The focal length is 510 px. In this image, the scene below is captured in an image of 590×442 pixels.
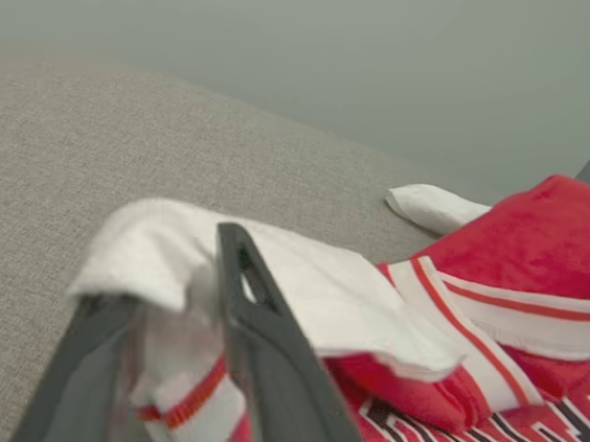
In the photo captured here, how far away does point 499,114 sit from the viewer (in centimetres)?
67.5

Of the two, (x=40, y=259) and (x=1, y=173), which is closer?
(x=40, y=259)

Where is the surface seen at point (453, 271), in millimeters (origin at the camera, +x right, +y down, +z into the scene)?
(66, 21, 240)

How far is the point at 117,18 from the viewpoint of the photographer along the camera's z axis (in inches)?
25.62

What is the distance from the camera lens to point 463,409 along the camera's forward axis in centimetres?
19.2

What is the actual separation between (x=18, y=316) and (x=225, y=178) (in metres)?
0.145

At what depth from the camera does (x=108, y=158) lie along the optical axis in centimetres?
27.6

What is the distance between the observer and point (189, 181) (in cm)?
28.2

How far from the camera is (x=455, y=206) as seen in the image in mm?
318

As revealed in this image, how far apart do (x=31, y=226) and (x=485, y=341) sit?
18.8cm

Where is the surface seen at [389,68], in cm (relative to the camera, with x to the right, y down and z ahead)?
(11.5, -18.7, 65.5)

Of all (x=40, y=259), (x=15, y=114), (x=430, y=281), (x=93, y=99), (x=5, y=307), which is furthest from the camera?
(x=93, y=99)

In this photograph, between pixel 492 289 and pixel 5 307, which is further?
pixel 492 289

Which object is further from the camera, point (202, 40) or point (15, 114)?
point (202, 40)

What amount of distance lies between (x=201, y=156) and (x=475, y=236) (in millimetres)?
154

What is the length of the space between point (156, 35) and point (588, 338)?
0.604m

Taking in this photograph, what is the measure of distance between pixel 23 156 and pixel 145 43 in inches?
18.38

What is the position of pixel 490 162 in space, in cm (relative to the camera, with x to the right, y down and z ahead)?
(24.4, -7.5, 71.3)

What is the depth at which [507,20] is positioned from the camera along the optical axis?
610 millimetres

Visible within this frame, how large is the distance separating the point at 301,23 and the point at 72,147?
43.4cm

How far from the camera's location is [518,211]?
0.828 feet

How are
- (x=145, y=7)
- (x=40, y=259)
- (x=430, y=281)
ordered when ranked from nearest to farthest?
(x=40, y=259) → (x=430, y=281) → (x=145, y=7)

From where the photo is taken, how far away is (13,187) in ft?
0.763
